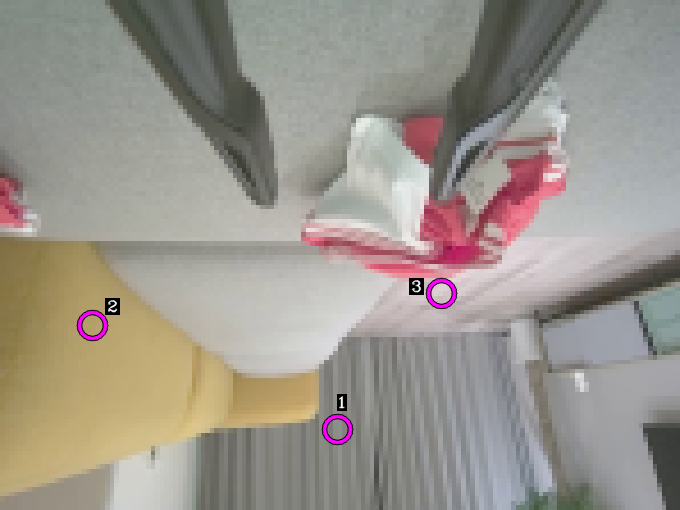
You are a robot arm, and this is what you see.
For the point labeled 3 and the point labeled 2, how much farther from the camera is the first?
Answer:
Roughly 167 cm.
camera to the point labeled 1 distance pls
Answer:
Roughly 358 cm.
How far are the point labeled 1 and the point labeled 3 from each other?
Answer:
Roughly 191 cm.
